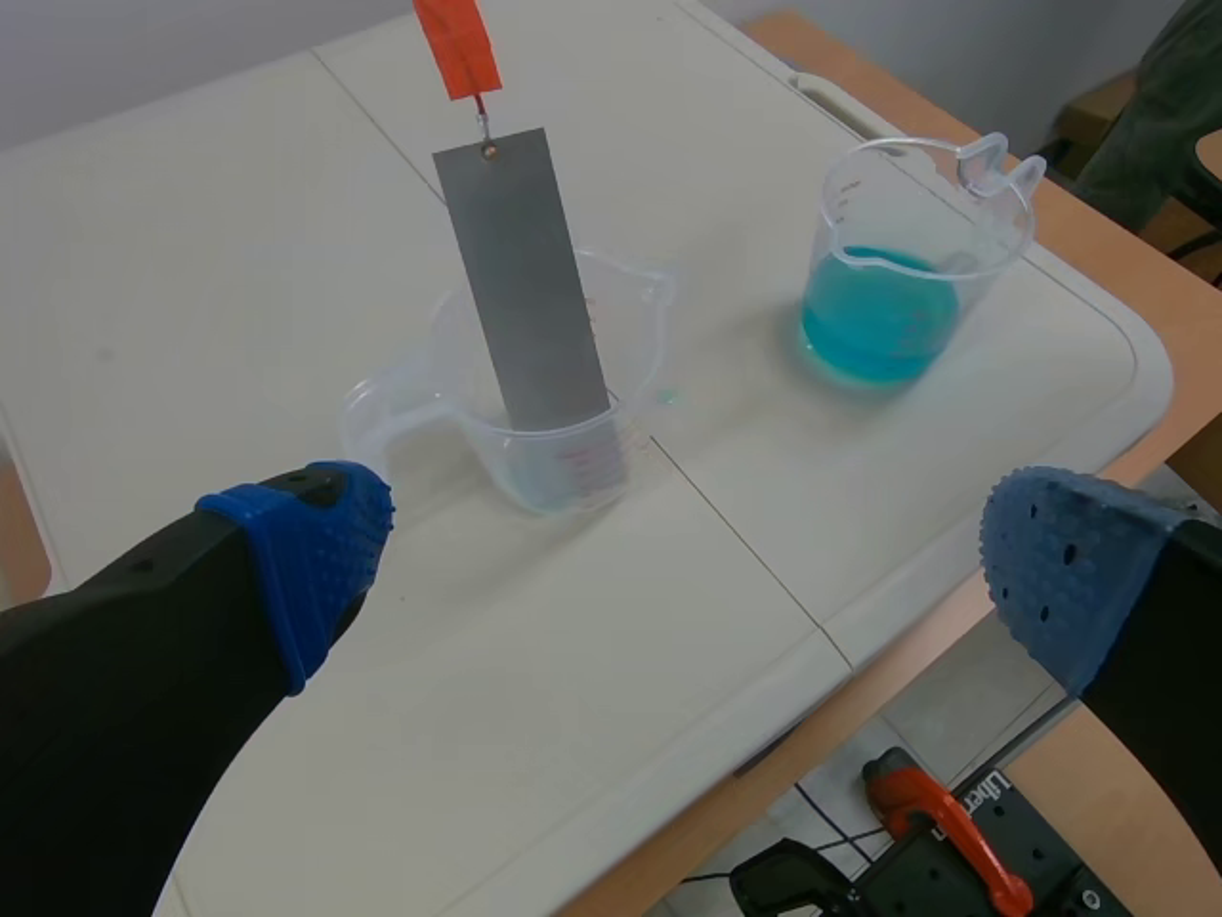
How broad is the blue solution at pixel (875,323)? Give it in centimetres.

7.1 cm

